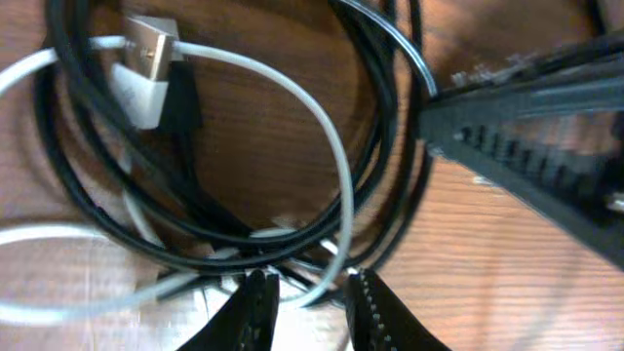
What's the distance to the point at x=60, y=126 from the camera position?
94 mm.
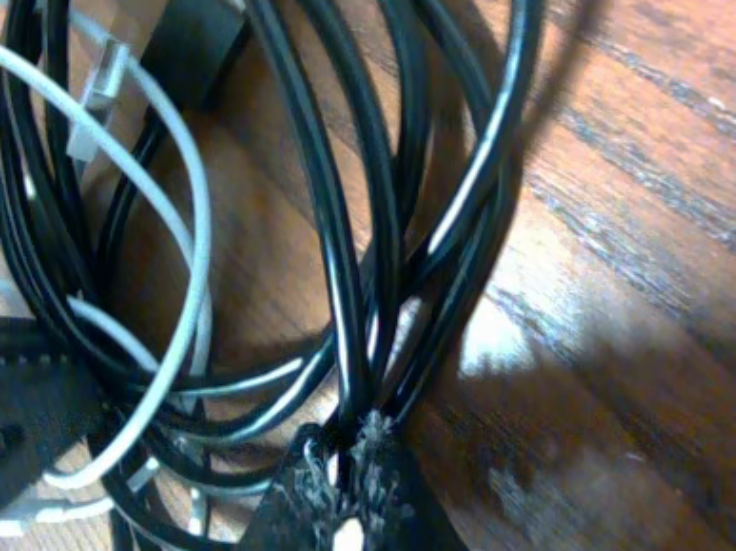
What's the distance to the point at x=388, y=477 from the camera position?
77 mm.
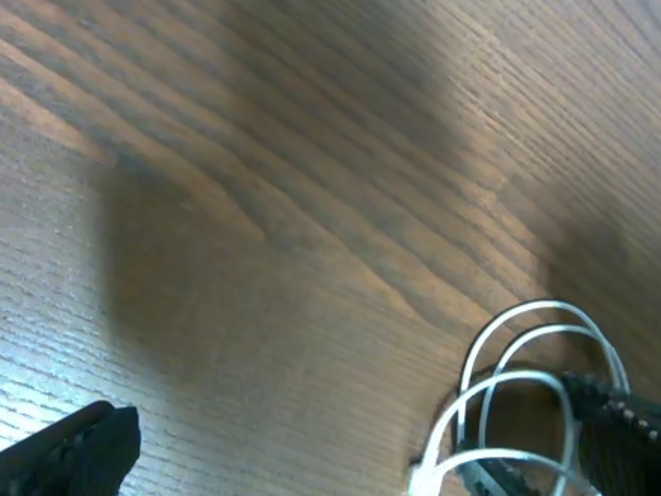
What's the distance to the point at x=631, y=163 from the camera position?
265 mm.
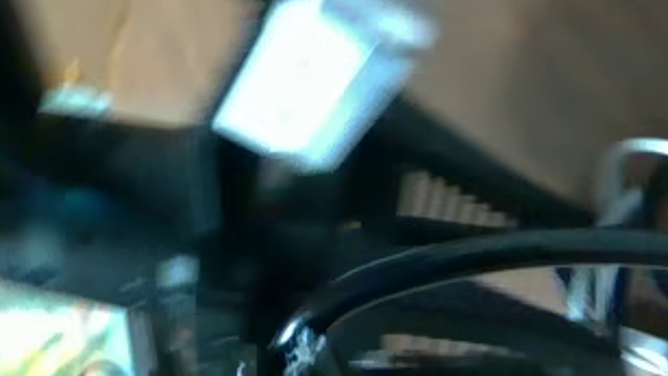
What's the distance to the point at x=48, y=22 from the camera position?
810 mm.
